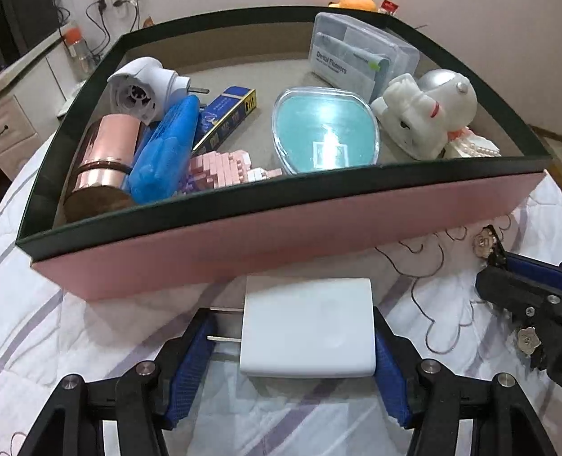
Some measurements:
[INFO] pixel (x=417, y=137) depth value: 14 centimetres
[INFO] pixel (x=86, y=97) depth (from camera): 13 centimetres
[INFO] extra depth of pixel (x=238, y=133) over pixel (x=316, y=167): 6 centimetres
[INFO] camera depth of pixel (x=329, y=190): 9 centimetres
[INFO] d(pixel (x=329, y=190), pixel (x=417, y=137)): 9 centimetres
